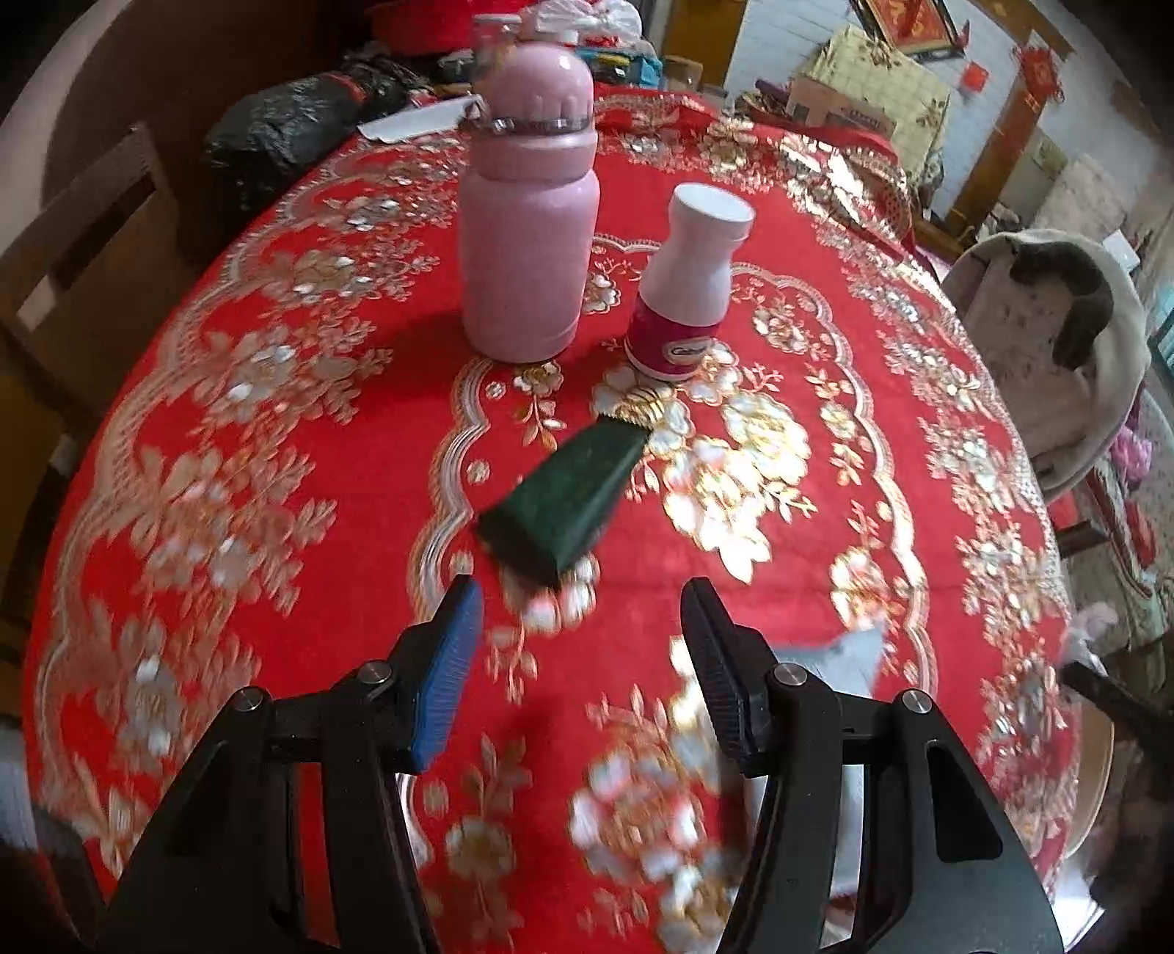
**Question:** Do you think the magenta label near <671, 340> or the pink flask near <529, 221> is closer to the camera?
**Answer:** pink flask

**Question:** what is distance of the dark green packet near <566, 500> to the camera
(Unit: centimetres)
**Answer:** 18

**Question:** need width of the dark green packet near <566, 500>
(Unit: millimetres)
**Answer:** 38

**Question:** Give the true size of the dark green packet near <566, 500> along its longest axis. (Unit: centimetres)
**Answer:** 9

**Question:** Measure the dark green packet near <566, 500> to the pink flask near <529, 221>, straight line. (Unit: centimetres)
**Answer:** 12

